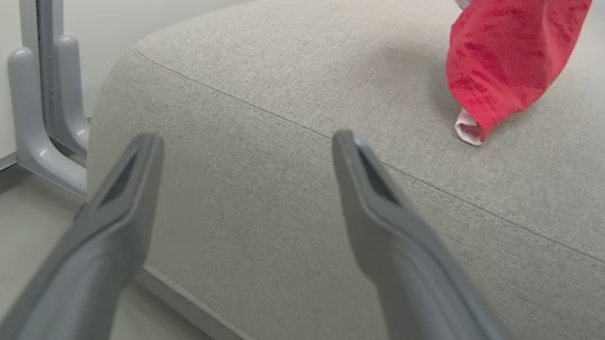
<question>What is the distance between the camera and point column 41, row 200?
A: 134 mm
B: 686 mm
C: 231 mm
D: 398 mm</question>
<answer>B</answer>
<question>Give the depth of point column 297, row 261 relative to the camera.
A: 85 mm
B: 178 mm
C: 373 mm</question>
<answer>C</answer>
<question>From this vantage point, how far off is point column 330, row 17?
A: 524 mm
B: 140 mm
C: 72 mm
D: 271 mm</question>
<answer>A</answer>
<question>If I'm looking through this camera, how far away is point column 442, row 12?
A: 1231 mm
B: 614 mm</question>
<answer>B</answer>
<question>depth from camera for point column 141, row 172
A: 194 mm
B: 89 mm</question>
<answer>B</answer>
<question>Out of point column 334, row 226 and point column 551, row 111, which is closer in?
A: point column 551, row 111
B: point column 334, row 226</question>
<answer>B</answer>
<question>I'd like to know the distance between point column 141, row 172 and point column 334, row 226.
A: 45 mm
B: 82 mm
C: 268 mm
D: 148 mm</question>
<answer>C</answer>
